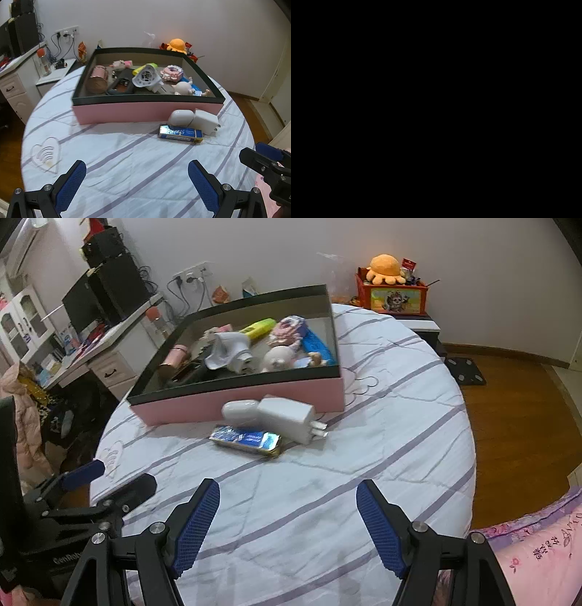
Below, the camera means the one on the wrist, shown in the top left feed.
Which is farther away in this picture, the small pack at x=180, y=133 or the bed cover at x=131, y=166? The small pack
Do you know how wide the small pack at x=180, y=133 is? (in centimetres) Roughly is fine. Approx. 2 cm
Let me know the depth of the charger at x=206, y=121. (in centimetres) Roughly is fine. Approx. 19 cm
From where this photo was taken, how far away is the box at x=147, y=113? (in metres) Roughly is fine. Approx. 0.20 m
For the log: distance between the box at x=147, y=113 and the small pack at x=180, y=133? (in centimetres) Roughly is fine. Approx. 6 cm
